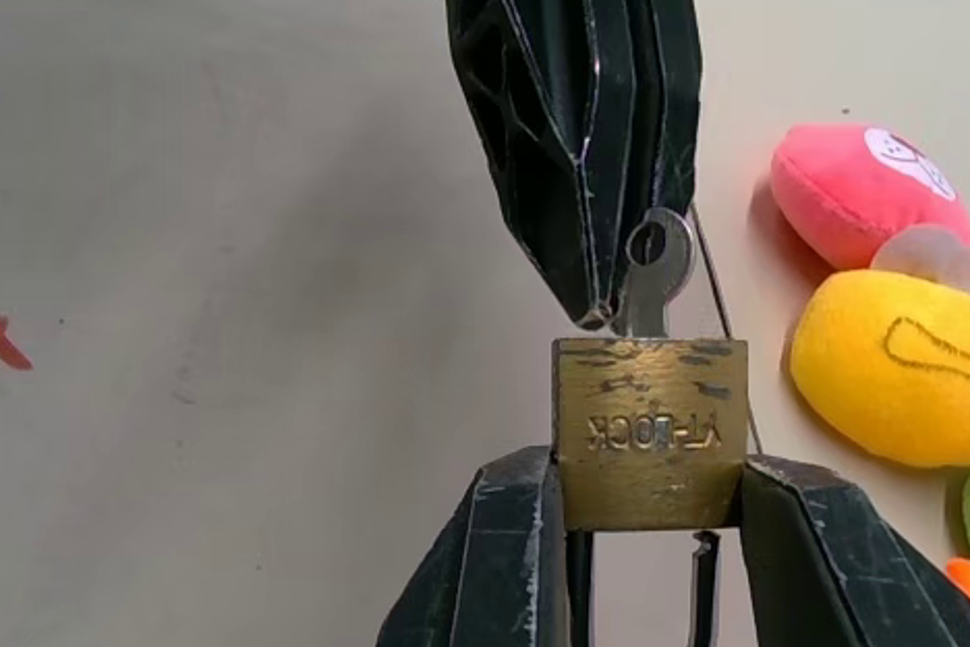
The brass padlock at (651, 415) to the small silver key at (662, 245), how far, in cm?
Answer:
2.6 centimeters.
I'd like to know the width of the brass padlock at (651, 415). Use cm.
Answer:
2.6 centimeters.
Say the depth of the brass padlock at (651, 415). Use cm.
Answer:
11.0 centimeters.
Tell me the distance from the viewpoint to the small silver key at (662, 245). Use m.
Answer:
0.118 meters.
